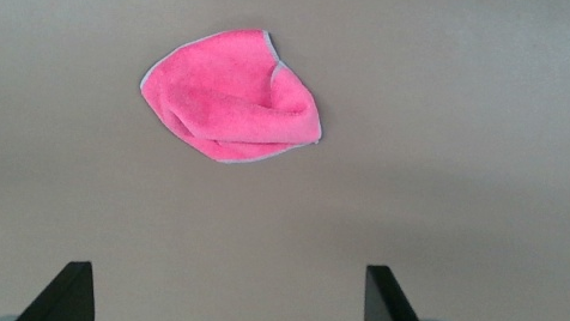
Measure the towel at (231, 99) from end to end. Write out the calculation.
Real size ≈ 17.0 cm
Edge pixels: (163, 122), (297, 77)
Apparent size = √((297 - 163)² + (122 - 77)²) = 141 px
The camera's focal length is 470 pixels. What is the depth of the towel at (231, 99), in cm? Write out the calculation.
Distance = focal length · real size / apparent size = 470 · 17.0 / 141 = 56.7 cm
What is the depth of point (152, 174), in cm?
57.3
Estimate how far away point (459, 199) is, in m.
0.575
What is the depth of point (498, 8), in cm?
54.4
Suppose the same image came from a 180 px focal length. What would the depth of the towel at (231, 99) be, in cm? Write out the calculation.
Distance = focal length · real size / apparent size = 180 · 17.0 / 141 = 21.7 cm
